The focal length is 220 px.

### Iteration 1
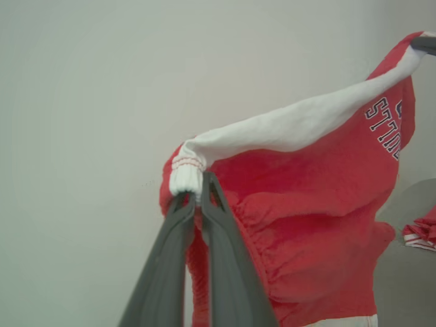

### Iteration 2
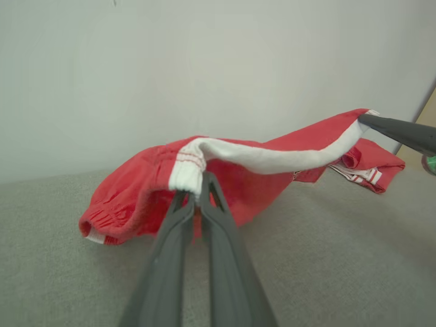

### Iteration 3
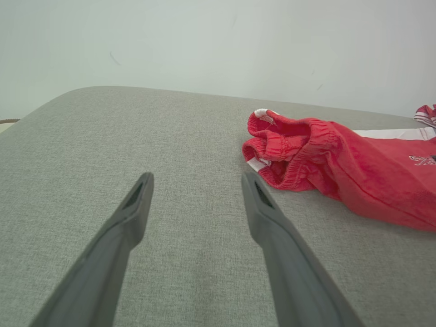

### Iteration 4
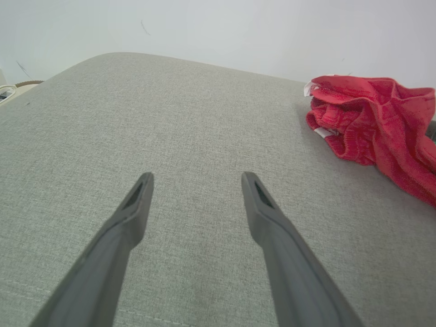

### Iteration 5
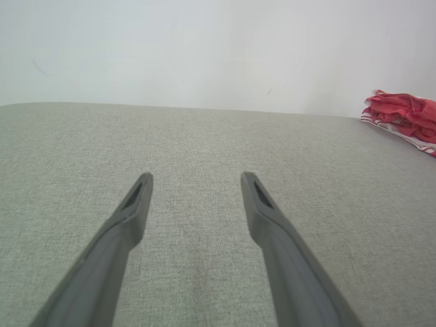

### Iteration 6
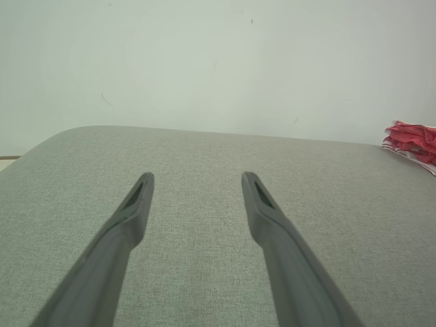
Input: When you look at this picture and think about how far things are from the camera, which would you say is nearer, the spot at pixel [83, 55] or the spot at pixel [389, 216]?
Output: The spot at pixel [389, 216]
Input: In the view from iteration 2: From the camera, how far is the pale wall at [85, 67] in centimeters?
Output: Around 34.8 cm
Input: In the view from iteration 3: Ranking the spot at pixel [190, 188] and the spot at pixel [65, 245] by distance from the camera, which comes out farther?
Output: The spot at pixel [190, 188]
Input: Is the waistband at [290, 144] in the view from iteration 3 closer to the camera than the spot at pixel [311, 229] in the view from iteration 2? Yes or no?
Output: Yes
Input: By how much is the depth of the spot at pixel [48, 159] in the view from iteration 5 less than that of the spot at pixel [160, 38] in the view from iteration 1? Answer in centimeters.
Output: 7.5 cm
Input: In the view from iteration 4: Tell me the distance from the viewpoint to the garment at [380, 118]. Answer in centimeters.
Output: Around 21.8 cm
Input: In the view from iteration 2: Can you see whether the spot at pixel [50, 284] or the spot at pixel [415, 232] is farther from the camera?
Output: The spot at pixel [415, 232]
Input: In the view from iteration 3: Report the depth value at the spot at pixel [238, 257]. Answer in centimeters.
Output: Around 17.9 cm
